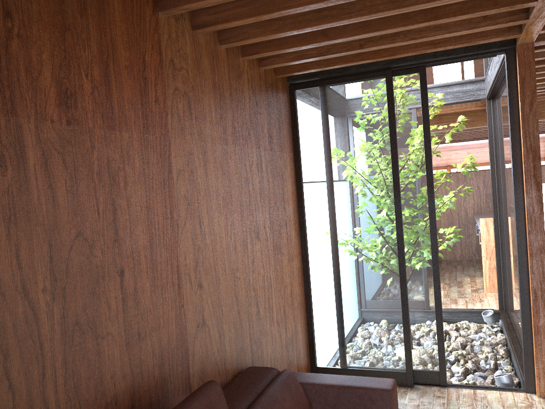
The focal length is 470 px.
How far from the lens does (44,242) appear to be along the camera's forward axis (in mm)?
1387

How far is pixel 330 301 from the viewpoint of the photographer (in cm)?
359

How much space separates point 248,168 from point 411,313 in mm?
1648

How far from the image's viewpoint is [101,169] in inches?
64.2

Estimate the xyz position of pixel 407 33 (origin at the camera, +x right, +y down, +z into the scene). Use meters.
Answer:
(0.74, -1.01, 2.74)

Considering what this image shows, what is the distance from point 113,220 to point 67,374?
1.70 feet

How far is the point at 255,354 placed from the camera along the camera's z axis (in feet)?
8.92

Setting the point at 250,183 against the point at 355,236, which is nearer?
the point at 250,183

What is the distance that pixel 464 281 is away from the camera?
6.63m

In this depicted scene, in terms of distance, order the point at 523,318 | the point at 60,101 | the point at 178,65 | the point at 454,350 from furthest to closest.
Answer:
the point at 454,350 > the point at 523,318 > the point at 178,65 > the point at 60,101

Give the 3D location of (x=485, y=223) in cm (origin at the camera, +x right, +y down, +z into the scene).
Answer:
(255, 20, 586)

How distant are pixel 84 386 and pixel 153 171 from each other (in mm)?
828

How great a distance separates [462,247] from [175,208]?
23.9 feet

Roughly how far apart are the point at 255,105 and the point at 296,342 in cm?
169

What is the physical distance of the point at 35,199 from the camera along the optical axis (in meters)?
1.36

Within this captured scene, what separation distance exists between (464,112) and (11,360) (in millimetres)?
6129

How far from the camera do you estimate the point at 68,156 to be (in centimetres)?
149

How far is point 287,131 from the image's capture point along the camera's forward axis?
350cm

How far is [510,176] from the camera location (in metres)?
3.90

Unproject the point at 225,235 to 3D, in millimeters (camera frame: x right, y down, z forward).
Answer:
(-284, 149, 2467)

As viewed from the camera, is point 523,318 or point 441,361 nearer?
point 523,318

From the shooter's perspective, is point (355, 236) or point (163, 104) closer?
point (163, 104)

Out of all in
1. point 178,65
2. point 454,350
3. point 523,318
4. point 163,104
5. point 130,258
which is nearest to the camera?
point 130,258
